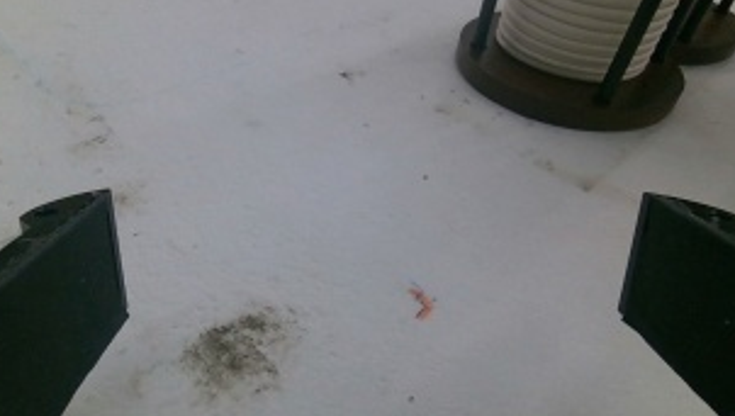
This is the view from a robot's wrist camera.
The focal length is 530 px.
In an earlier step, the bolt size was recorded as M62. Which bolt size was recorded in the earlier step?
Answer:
M62
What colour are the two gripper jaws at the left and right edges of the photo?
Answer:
Black or very dark
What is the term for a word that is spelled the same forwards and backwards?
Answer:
Such a word is called a palindrome.
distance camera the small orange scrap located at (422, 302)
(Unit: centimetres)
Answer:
The range from the camera to the small orange scrap located at (422, 302) is 15.6 centimeters.
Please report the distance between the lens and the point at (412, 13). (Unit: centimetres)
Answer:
The z-distance from the camera to the point at (412, 13) is 32.9 centimeters.
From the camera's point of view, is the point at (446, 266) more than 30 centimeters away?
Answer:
no
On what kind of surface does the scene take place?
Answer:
The scene takes place on a whitish surface with scattered dirt and smudges.
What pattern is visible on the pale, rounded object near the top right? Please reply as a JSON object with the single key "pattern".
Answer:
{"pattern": "horizontal ridges"}
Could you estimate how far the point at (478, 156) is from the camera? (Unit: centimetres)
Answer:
The picture puts the point at (478, 156) at a depth of 21.7 centimeters.
